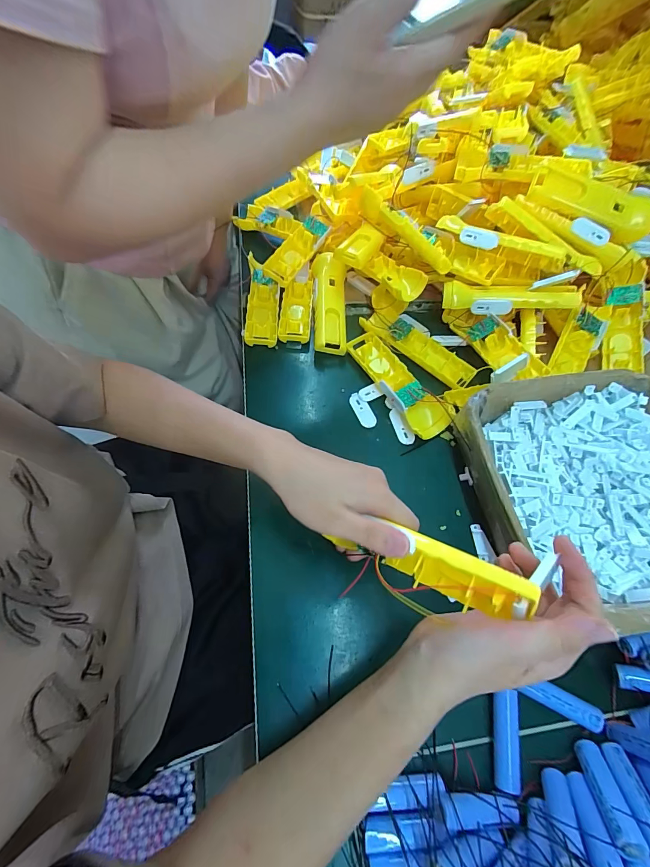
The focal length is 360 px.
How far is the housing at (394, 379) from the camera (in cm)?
44.9
